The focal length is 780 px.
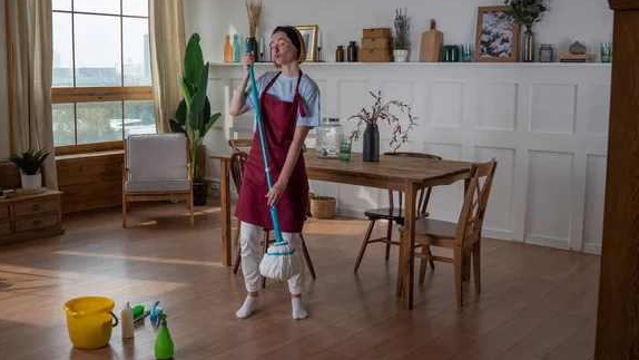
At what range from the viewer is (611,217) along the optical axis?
7.20 ft

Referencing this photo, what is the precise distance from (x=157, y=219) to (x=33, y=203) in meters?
1.18

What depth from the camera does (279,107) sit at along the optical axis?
401cm

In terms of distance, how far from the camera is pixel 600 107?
18.4ft

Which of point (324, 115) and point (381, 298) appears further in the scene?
point (324, 115)

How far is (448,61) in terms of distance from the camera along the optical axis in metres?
6.29

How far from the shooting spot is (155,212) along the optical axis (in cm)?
717

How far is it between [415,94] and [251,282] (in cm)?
292

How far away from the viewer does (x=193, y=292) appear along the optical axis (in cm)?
461

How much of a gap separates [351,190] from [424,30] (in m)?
1.57

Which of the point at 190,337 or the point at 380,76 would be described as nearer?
the point at 190,337

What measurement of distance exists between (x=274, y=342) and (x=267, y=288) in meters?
0.92

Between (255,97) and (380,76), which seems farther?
(380,76)

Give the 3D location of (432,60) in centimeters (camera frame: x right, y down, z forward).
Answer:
(92, -98, 635)

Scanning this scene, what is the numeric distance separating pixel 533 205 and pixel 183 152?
3.02 metres

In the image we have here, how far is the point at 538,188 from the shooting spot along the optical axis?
599 cm

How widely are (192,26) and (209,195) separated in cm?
179

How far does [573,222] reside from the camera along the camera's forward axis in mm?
5831

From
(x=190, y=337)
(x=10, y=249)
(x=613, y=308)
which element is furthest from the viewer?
(x=10, y=249)

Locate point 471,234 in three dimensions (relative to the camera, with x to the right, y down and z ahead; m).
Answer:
(0.88, 0.31, 4.48)

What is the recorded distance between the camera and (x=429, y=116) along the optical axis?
6.47 meters

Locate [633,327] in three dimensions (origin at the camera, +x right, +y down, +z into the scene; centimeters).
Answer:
(89, 42, 220)

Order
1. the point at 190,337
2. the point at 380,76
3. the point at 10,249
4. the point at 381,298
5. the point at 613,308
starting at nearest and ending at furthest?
1. the point at 613,308
2. the point at 190,337
3. the point at 381,298
4. the point at 10,249
5. the point at 380,76
